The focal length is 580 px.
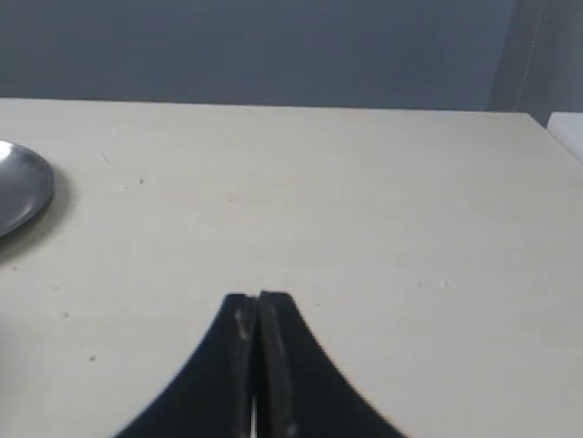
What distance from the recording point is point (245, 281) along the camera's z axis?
422 mm

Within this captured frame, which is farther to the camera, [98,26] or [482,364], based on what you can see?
[98,26]

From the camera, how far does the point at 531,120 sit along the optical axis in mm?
697

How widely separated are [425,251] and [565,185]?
196 millimetres

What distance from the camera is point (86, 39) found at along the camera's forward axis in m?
0.860

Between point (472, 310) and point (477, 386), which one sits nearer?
point (477, 386)

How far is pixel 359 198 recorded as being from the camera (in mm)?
527

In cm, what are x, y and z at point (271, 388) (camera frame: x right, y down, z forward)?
(-0.3, 2.4, 8.5)

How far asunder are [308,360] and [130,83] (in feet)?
2.923

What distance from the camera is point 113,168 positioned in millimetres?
538

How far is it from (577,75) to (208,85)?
0.623m

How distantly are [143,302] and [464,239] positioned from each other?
259 mm

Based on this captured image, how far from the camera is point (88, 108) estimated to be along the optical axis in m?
0.640

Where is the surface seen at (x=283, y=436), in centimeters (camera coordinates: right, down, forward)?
(-0.1, 2.6, 7.2)

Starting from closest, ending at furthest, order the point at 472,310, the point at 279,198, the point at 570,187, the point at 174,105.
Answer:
the point at 472,310
the point at 279,198
the point at 570,187
the point at 174,105

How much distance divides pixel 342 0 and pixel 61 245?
0.620m

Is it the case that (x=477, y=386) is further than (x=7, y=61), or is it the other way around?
(x=7, y=61)

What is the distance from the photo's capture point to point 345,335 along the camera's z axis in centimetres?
38.7

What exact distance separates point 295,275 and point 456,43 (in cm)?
66.6

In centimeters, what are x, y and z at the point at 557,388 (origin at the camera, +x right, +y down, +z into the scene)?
(15.7, 10.0, 36.8)

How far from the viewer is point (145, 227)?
46.6cm

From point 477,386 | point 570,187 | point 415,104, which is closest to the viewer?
point 477,386

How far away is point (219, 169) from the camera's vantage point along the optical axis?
55.0 centimetres
